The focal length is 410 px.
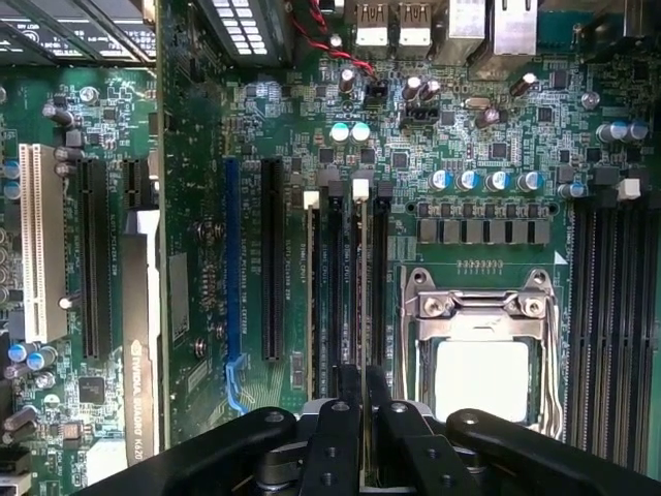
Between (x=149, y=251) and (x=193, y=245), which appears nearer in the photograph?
(x=149, y=251)

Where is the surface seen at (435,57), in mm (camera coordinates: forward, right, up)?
(177, 46, 86)

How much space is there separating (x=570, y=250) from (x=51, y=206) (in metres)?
0.236

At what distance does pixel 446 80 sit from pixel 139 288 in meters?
0.155

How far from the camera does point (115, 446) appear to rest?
0.608 ft

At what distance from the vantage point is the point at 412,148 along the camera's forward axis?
186 millimetres

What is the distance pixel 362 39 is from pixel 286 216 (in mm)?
81

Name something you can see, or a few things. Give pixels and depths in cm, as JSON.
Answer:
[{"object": "processor socket", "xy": [482, 351], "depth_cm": 18.5}]

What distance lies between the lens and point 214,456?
8.4 centimetres

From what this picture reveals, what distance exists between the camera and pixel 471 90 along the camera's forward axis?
0.605ft

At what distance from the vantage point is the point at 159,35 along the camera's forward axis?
0.112 meters

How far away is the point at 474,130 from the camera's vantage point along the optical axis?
18.5cm

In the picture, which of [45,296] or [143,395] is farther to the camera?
[45,296]

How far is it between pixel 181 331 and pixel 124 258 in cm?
2.8

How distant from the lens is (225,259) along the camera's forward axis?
0.590 feet

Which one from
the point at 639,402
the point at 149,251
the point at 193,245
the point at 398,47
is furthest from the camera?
the point at 639,402

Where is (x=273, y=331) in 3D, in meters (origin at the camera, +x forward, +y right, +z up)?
(0.188, -0.026, -0.036)

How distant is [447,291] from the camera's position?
0.611ft
